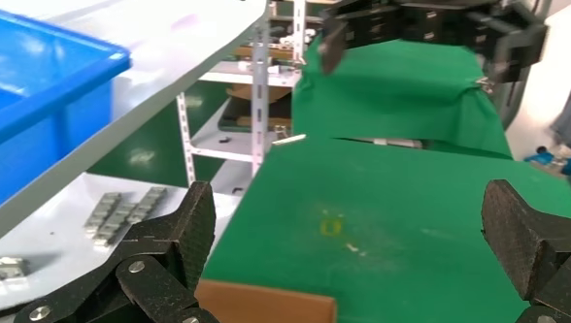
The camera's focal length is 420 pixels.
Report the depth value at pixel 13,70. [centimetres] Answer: 39.0cm
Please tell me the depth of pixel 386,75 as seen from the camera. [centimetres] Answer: 139.9cm
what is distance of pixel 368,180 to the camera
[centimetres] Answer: 80.7cm
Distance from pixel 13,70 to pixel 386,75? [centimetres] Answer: 118.3cm
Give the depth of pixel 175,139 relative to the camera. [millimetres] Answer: 2588mm
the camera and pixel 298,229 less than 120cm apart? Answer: yep
